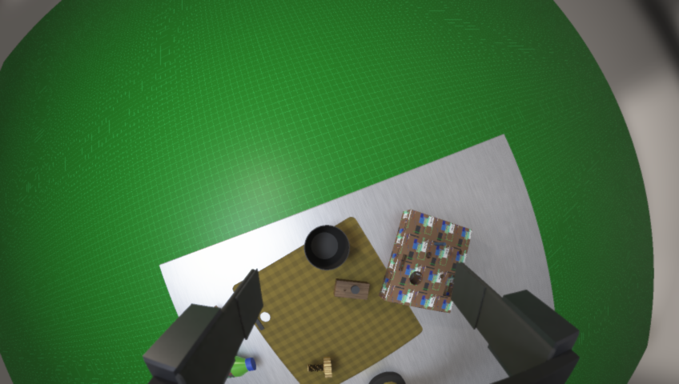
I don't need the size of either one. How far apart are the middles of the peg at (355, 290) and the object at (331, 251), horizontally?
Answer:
0.106 m
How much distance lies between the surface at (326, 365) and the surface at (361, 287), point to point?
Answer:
0.182 m
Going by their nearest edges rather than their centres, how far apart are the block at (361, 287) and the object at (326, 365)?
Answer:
0.140 m
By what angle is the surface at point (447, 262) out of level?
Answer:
0°
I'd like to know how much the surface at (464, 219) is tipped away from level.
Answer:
0°
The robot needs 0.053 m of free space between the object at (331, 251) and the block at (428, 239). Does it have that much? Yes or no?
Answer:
Yes
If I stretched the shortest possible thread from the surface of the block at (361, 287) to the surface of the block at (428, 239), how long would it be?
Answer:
0.030 m
